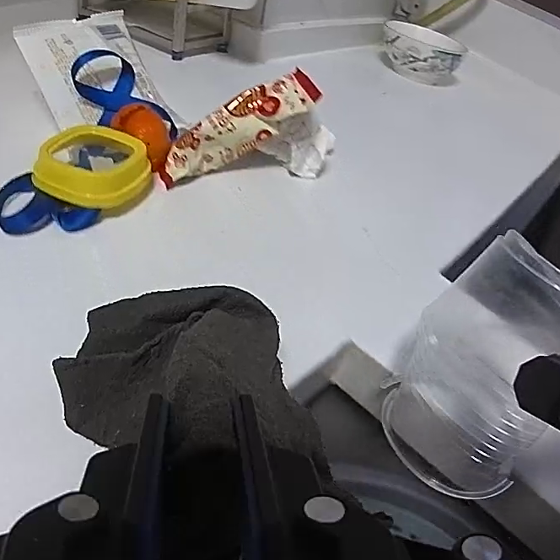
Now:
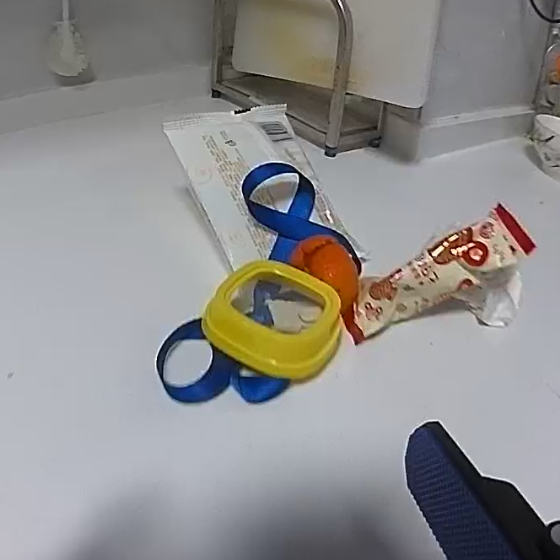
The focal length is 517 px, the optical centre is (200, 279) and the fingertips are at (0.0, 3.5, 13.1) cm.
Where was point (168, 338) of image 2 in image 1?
[3, 188]
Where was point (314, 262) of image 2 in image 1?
[128, 124]
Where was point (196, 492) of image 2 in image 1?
[18, 297]
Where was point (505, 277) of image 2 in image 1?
[307, 131]
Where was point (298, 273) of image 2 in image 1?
[111, 131]
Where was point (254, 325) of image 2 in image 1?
[71, 169]
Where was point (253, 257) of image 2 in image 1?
[77, 125]
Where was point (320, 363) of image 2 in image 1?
[127, 196]
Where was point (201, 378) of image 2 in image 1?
[23, 209]
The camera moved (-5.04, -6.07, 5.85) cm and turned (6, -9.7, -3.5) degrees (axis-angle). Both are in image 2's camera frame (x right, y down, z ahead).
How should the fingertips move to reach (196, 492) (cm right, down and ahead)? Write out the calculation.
Same point in image 1: (18, 297)
Lens distortion: too large to triangulate
Depth by eye ~ 21.1 cm
Right of the camera ~ -0.1 cm
Down from the camera ~ 9.2 cm
Offset = (right, down, depth) - fingertips = (-0.1, 9.2, 21.1) - (0.0, 3.5, 13.1) = (-0.1, 5.7, 8.0) cm
Between the fingers? no
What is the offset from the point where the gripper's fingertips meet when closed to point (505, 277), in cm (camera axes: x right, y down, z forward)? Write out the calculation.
Same point in image 1: (307, 131)
Lens distortion: too large to triangulate
Depth by eye ~ 28.6 cm
Right of the camera ~ 19.3 cm
Down from the camera ~ -0.1 cm
Offset = (right, down, depth) - fingertips = (19.3, -0.1, 28.6) - (0.0, 3.5, 13.1) = (19.3, -3.6, 15.5) cm
Between the fingers? no
